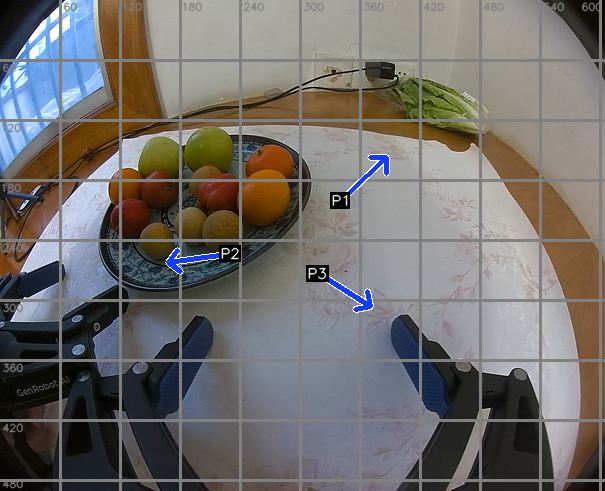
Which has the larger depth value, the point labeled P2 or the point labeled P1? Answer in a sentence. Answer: Checking the point labeled P2 against the point labeled P1, the farther from the camera turns out to be the point labeled P1.
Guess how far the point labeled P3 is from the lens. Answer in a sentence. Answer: The scene depth at the point labeled P3 is 12.2 centimeters.
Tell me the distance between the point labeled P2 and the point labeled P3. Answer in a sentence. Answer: Taking depth into account, the point labeled P2 and the point labeled P3 are 12.7 centimeters apart.
